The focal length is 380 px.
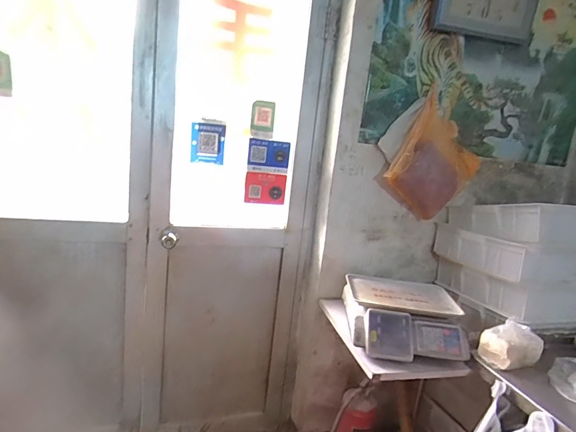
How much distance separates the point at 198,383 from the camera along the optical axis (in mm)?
1545

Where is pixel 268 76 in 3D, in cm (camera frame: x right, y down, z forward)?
(-6.8, -48.6, 132.0)

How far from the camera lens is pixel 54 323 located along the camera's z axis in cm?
135.2

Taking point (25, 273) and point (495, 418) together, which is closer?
point (495, 418)

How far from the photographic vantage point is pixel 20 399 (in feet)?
4.41

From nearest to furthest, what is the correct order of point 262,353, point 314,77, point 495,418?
point 495,418, point 314,77, point 262,353

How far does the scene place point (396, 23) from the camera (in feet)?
4.24

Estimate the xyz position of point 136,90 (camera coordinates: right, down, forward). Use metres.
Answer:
(-0.471, -0.392, 1.183)

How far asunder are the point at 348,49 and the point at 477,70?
621 millimetres

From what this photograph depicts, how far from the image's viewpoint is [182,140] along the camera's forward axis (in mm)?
1317

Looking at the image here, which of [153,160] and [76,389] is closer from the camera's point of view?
[153,160]

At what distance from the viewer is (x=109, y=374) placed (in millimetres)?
1457

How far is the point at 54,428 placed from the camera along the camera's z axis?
4.562ft

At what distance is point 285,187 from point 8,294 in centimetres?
101.7

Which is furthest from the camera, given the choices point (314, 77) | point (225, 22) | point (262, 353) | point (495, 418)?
point (262, 353)

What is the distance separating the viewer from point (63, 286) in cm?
131.5

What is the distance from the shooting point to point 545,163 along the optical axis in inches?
77.14

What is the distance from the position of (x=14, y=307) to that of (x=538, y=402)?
1595mm

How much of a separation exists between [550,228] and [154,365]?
149.6cm

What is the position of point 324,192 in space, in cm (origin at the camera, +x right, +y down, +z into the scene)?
(14.1, -9.2, 147.3)

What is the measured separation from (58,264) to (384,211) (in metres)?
1.17

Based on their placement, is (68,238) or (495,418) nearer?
(495,418)

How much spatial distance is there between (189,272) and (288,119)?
0.67 meters
